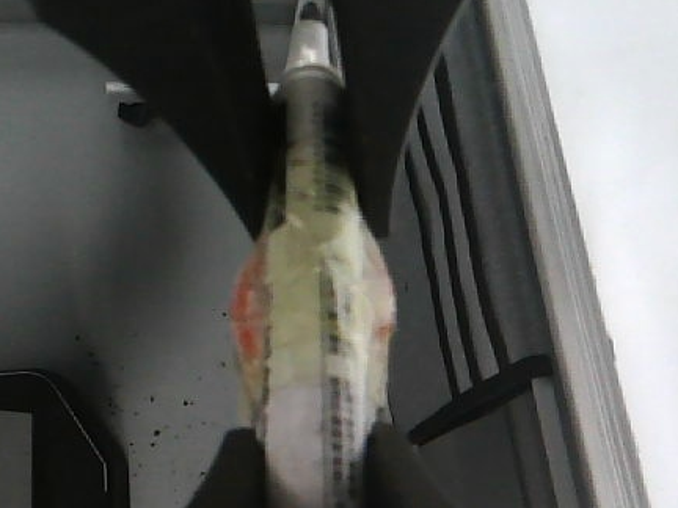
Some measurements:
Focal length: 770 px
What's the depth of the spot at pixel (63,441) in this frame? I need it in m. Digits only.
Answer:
0.876
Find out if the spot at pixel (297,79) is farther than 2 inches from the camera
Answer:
Yes.
